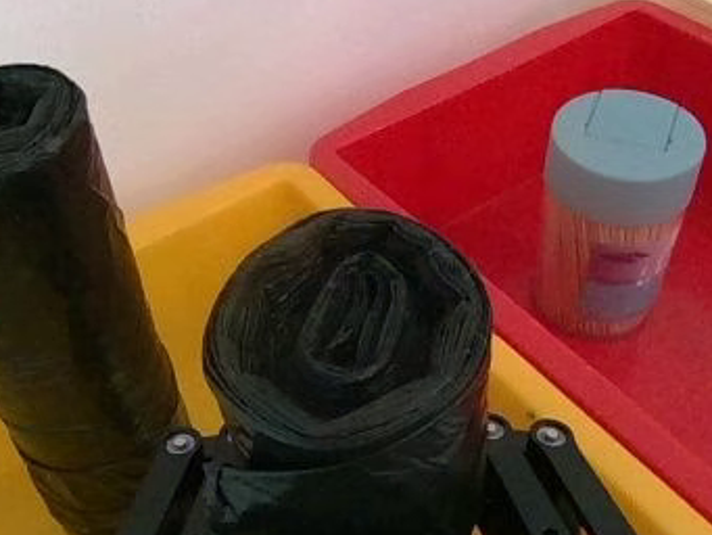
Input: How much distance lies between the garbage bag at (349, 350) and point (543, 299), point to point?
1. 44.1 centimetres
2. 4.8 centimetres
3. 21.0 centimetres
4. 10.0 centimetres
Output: 3
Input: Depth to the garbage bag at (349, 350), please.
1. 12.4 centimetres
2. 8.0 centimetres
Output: 1
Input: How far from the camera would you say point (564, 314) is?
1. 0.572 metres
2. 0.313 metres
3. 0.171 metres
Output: 2
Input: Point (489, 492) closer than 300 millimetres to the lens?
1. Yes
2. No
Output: 1
